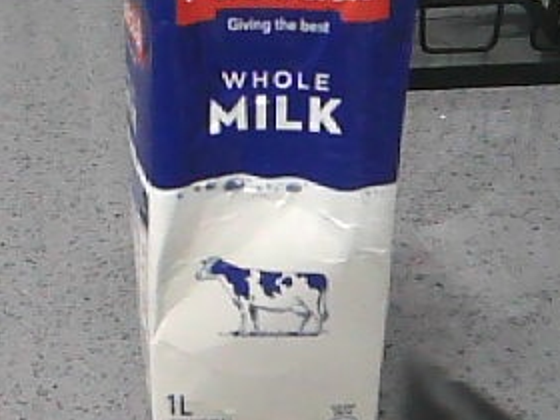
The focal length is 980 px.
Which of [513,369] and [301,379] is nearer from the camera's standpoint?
[301,379]

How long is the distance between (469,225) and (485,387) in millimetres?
108

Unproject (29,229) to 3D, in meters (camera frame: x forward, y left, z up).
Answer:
(0.452, 0.117, -0.009)

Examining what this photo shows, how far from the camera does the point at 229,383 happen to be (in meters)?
0.300

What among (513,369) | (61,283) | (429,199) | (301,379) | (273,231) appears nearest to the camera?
(273,231)

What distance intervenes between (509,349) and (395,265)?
0.215 ft

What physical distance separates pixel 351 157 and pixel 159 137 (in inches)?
2.02

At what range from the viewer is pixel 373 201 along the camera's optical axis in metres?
0.272

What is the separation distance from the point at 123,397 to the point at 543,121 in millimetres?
297

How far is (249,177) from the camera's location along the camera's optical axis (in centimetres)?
26.8

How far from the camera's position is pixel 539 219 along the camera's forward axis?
18.32 inches

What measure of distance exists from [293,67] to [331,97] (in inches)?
0.50

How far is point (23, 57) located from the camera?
61.5 cm

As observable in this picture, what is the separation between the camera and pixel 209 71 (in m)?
0.252

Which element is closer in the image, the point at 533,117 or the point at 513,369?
the point at 513,369

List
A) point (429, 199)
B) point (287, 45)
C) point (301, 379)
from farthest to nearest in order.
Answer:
point (429, 199)
point (301, 379)
point (287, 45)

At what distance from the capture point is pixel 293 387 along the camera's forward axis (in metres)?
0.304

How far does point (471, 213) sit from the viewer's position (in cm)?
46.8

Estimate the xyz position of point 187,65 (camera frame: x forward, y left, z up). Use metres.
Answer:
(0.247, 0.023, 0.037)

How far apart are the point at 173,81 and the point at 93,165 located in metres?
0.263

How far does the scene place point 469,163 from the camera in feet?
1.663

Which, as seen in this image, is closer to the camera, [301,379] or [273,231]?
[273,231]

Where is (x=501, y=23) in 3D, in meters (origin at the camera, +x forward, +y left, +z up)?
(0.632, -0.136, 0.116)
